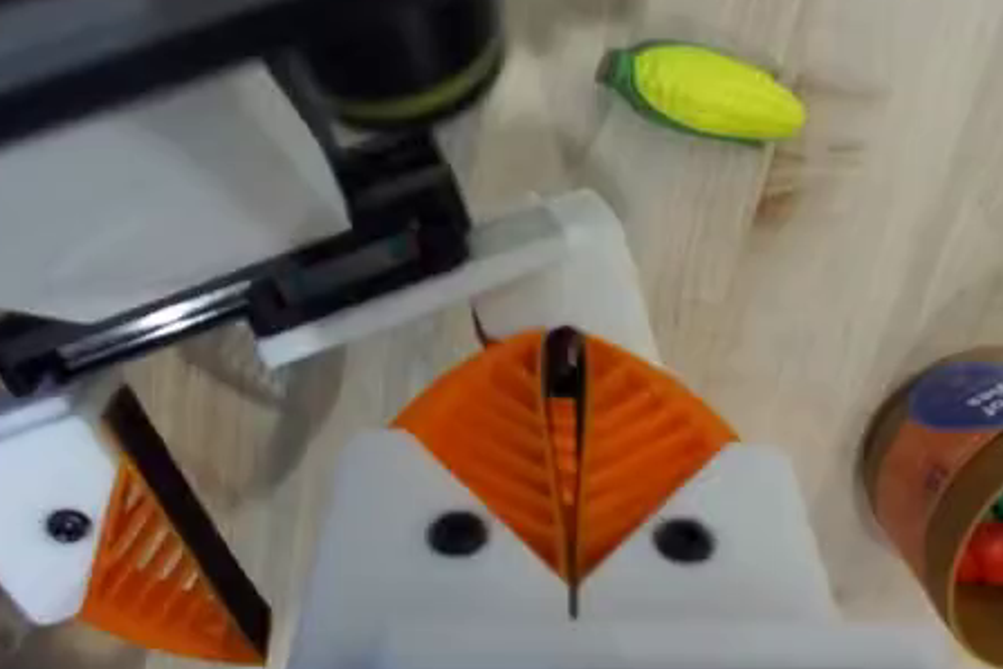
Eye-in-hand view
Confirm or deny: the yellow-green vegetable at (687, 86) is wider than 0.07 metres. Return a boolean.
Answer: false
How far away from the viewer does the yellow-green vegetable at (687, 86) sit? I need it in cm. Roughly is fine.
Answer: about 34 centimetres
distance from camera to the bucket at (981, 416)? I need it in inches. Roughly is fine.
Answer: about 15 inches
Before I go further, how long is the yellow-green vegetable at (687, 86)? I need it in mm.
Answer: about 92 millimetres
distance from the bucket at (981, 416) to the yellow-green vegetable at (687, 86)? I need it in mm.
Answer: about 213 millimetres
